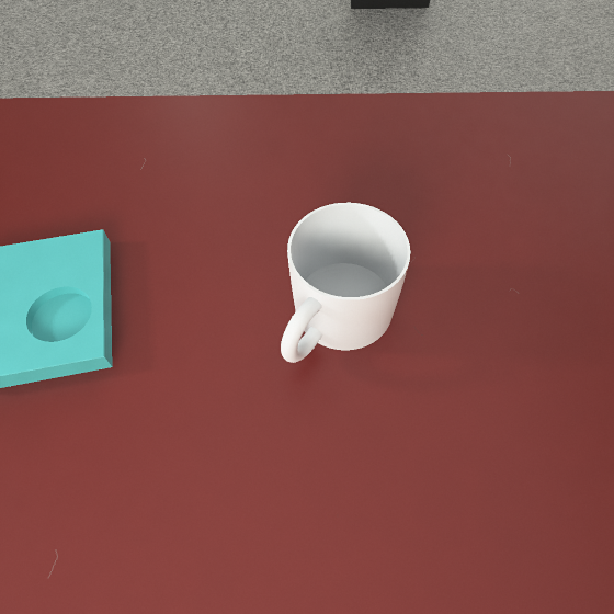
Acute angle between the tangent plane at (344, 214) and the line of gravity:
1 deg
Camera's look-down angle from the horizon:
58 deg
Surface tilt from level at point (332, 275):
0 deg
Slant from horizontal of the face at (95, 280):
0 deg
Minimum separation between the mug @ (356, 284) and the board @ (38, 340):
114 millimetres
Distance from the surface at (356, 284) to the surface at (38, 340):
212 millimetres
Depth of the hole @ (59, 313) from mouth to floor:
8 millimetres
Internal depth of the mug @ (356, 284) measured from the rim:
59 millimetres
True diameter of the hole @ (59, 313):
43 millimetres
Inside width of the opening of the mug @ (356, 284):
69 millimetres
